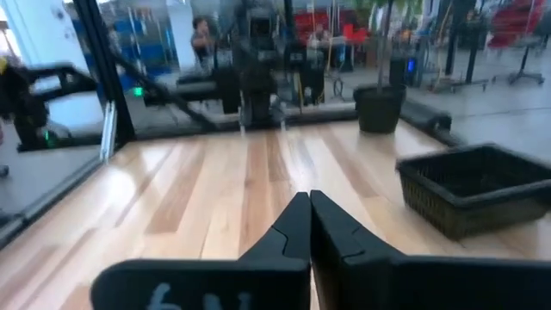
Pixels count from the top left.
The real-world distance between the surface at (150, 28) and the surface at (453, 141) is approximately 3653 mm.
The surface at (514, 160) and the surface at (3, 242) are 697 mm apart.
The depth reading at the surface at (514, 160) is 364 mm.
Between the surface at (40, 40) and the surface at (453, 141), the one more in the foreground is the surface at (453, 141).
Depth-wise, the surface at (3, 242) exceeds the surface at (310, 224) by 301 mm.
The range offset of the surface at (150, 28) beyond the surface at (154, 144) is 2612 mm.
